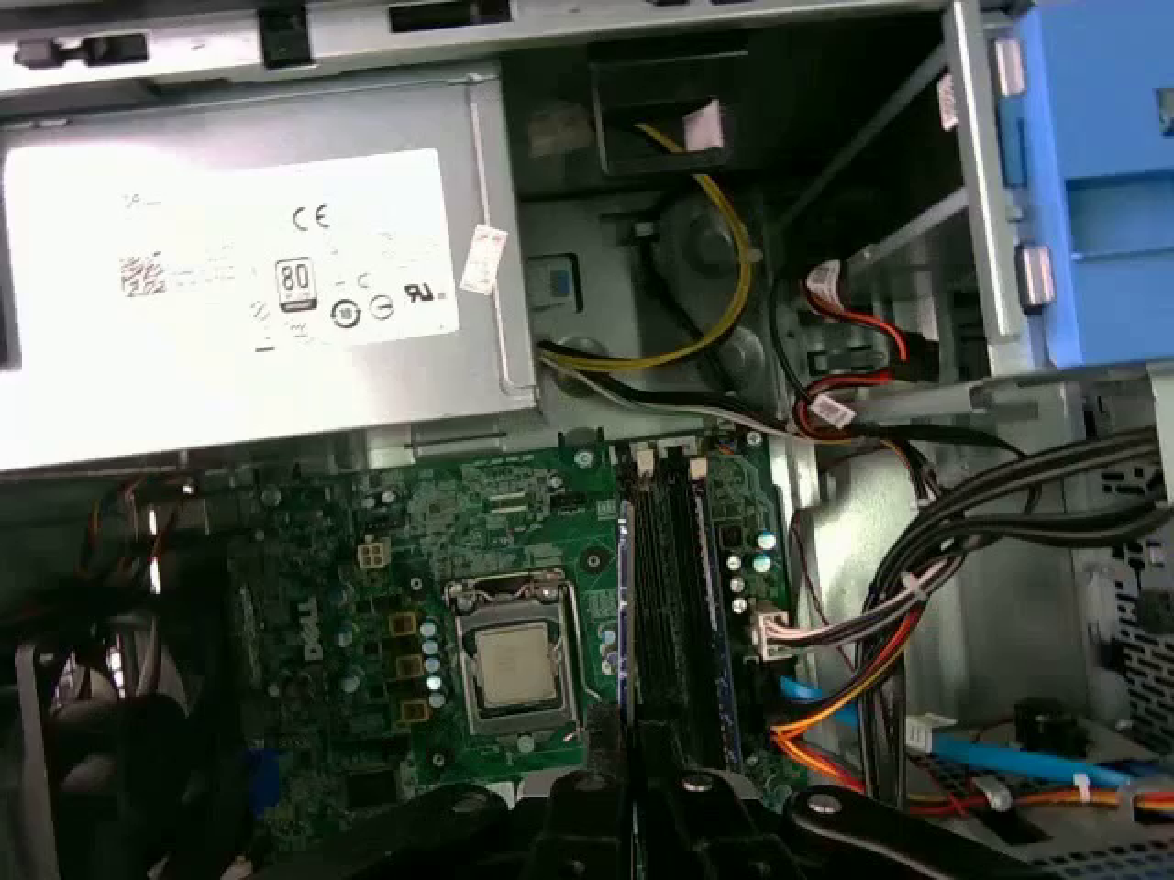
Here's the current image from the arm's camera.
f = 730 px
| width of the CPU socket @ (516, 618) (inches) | 2 |
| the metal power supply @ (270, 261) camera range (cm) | 19 |
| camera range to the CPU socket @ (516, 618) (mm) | 307 |
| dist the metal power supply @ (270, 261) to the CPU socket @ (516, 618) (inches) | 7 |
